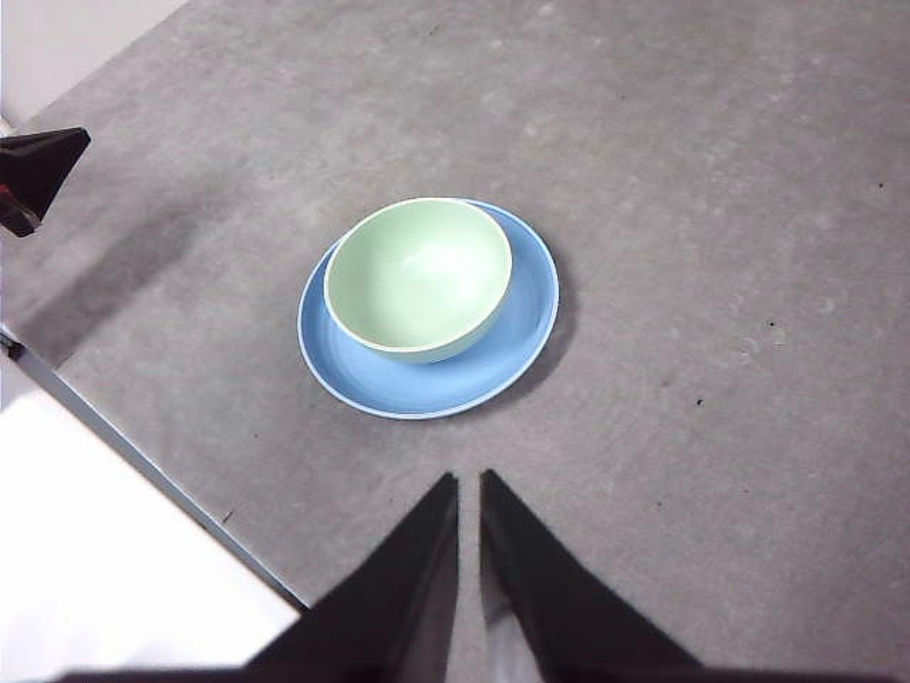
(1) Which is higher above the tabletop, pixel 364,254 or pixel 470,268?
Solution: pixel 364,254
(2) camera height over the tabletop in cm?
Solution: approx. 41.0 centimetres
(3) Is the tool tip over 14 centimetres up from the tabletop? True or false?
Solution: true
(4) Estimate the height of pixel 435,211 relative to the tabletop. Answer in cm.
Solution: approx. 5.2 centimetres
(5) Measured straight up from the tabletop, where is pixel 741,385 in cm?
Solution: approx. 0.0 centimetres
